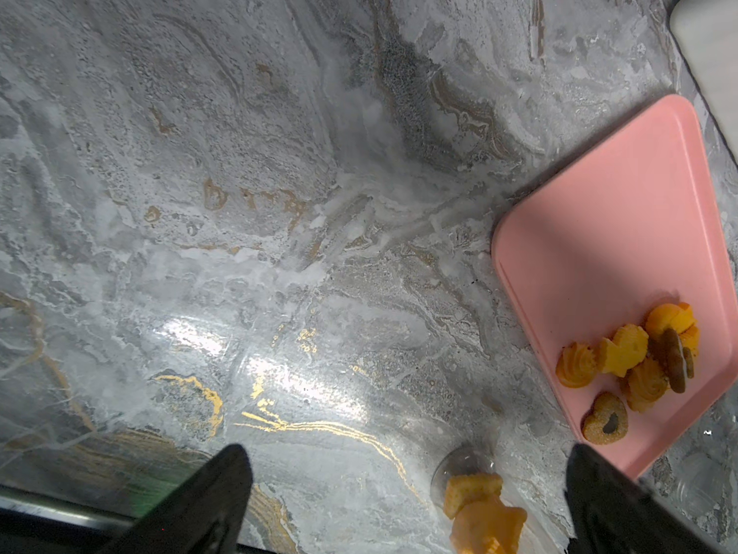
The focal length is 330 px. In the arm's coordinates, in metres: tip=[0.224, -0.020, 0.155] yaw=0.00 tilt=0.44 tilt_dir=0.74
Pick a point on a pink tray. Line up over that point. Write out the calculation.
Pink tray: pixel (609, 205)
Where the gripper would land: (340, 322)
Gap right in the image ≈ 0.228 m
Gap up in the image ≈ 0.076 m
Image right, in the arm's axes = (cos(yaw), sin(yaw)) = (cos(0.00), sin(0.00)) = (1.000, 0.000)
Image up, in the arm's axes = (-sin(yaw), cos(yaw)) = (0.000, 1.000)
Move = gap right * image right + gap up * image up = 0.228 * (1.000, 0.000) + 0.076 * (0.000, 1.000) = (0.228, 0.076) m
New position = tip + move = (0.224, -0.020) + (0.228, 0.076) = (0.452, 0.056) m
Distance to move = sqrt(0.228^2 + 0.076^2) = 0.240 m
Lined up already (within 0.02 m)? 0.240 >= 0.02, so no
